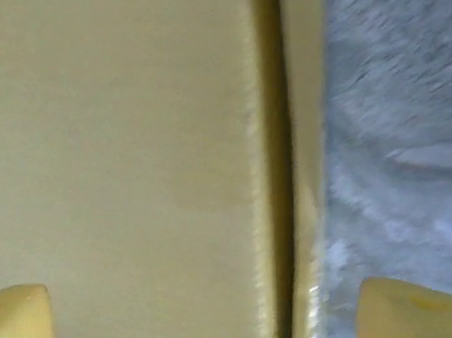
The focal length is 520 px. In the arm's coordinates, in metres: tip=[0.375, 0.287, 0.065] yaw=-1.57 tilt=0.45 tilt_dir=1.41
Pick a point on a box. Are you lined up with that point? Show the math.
Box: pixel (42, 79)
Going straight down, the gripper lands at: (282, 185)
Offset right in the picture ~ -0.049 m
Offset up in the picture ~ 0.031 m
Picture right, in the arm's axes = (cos(yaw), sin(yaw)) = (cos(-1.57), sin(-1.57)) = (0.001, -1.000)
Picture up, in the arm's axes = (-sin(yaw), cos(yaw)) = (1.000, 0.001)
Move = offset right * picture right + offset up * picture up = -0.049 * (0.001, -1.000) + 0.031 * (1.000, 0.001) = (0.031, 0.049) m
Target = tip + move = (0.375, 0.287) + (0.031, 0.049) = (0.406, 0.336) m
Distance to move = sqrt(0.031**2 + 0.049**2) = 0.058 m
Lined up (within 0.02 m)? 0.058 >= 0.02, so no
